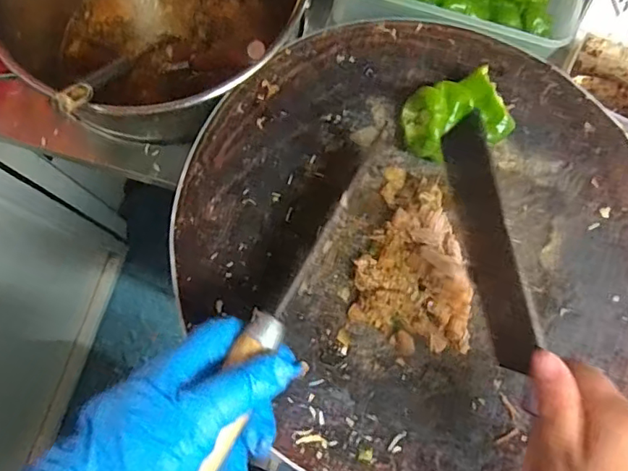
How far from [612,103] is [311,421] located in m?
0.420

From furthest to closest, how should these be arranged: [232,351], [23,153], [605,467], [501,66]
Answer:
1. [23,153]
2. [501,66]
3. [232,351]
4. [605,467]

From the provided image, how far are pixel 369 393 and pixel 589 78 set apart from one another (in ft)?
1.308

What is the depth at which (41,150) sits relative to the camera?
2.498 feet

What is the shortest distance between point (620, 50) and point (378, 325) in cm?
37.1

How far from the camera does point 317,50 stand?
46.7cm

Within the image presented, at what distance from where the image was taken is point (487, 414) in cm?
41.7

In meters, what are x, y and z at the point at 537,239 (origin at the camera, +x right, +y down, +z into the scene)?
(0.174, 0.000, 0.446)

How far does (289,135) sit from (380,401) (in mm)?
213

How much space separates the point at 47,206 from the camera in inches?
34.39

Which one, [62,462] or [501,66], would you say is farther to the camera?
[501,66]

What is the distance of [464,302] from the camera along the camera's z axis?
413mm

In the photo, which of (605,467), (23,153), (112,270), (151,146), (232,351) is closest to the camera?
(605,467)

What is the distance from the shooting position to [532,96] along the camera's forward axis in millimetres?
473

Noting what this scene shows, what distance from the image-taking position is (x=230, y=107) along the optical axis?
0.447 metres

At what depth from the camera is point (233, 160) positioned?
1.443 feet

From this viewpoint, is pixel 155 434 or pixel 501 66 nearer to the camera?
pixel 155 434

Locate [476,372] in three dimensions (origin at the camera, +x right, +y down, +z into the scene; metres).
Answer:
(0.116, 0.096, 0.420)

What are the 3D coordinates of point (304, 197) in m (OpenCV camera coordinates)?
(-0.009, -0.032, 0.436)

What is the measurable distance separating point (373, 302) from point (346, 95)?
6.96 inches

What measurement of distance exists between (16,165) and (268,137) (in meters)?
0.480

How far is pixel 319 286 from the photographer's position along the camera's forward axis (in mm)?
423
